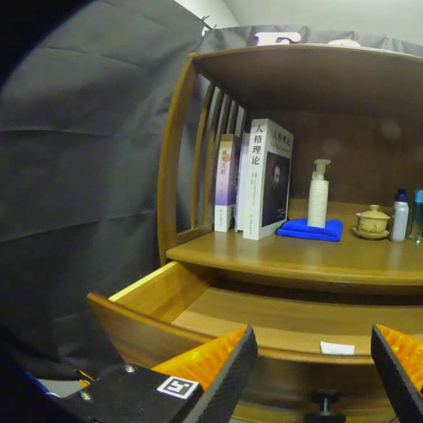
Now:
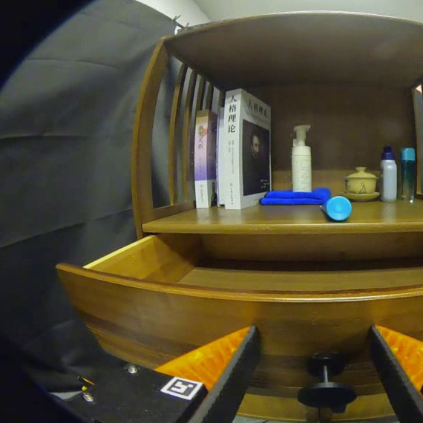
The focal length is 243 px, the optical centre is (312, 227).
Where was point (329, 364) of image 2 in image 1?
[328, 397]
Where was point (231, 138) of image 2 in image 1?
[254, 170]
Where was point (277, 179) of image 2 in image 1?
[294, 207]
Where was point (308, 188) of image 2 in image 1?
[322, 222]
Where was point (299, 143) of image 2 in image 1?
[318, 177]
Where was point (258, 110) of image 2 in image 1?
[282, 139]
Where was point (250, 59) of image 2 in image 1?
[279, 85]
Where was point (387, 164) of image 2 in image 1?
[399, 206]
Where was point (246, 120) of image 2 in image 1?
[269, 152]
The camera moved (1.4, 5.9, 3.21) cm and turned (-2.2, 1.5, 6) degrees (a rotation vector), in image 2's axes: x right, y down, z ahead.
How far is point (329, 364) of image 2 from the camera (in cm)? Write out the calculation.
In image 1: (328, 397)
Lens distortion: too large to triangulate
Depth ≈ 13.3 cm
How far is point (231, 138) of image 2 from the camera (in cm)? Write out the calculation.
In image 1: (254, 170)
Lens distortion: too large to triangulate
Depth ≈ 40.8 cm
